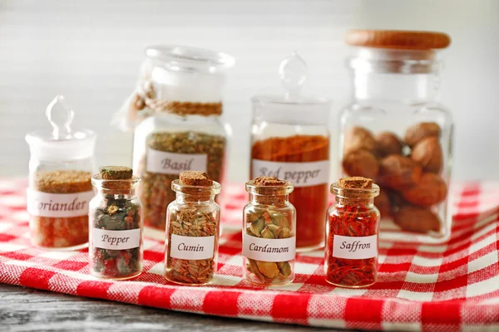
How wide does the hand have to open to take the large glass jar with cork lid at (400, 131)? 68 millimeters
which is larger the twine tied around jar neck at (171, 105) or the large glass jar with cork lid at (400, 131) the large glass jar with cork lid
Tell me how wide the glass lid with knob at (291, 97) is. 45 millimeters
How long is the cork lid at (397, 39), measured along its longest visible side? 61 millimeters
